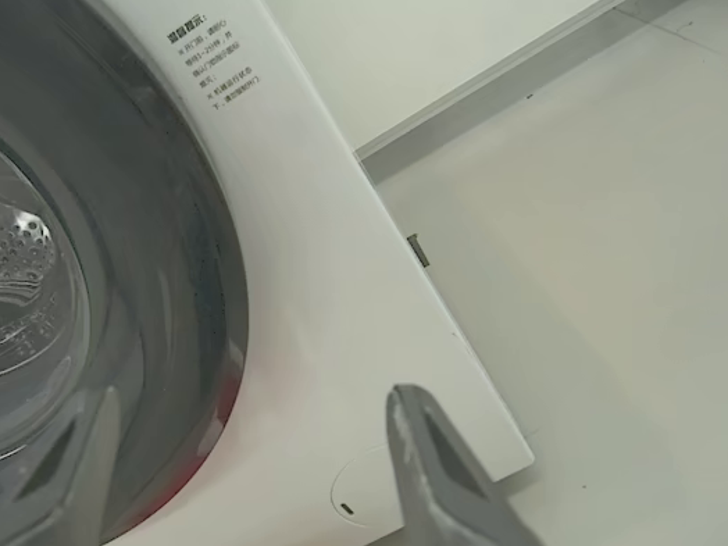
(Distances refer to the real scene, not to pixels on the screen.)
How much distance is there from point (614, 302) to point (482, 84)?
0.46 m

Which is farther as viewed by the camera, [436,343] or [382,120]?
[382,120]

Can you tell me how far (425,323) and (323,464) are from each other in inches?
5.74

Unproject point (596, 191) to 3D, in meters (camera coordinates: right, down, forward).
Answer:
(0.279, -0.095, 0.898)

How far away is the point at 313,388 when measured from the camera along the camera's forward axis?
0.50m

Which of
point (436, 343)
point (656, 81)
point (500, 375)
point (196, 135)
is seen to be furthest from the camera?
point (656, 81)

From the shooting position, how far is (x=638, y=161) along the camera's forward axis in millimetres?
898

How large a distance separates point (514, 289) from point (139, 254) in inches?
20.61

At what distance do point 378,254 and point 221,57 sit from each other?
0.510ft

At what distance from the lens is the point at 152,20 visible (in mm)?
365

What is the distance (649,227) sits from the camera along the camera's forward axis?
0.80m

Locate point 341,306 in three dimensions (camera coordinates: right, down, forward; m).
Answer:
(-0.016, 0.023, 0.471)

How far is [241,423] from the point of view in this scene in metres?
0.50

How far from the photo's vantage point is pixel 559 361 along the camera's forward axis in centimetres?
70.9

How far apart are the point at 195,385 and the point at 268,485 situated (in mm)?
139

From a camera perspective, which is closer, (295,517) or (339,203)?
(339,203)

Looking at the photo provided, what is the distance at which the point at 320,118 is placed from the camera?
0.41m

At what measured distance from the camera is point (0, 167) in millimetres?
401

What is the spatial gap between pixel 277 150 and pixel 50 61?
13.0 cm

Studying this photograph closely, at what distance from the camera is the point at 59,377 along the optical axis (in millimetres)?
458

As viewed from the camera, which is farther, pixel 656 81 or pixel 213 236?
pixel 656 81

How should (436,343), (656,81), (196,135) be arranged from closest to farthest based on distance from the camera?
(196,135), (436,343), (656,81)

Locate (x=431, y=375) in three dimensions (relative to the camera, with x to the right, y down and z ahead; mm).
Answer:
(50, 76, 513)
